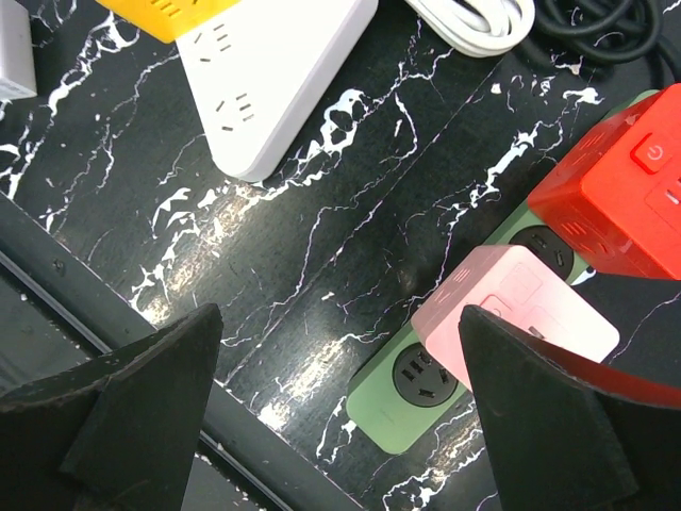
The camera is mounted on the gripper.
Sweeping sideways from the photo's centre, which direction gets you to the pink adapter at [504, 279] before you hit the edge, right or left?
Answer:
right
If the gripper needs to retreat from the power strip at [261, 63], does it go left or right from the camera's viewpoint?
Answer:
right
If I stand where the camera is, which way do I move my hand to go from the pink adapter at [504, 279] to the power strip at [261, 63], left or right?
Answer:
left
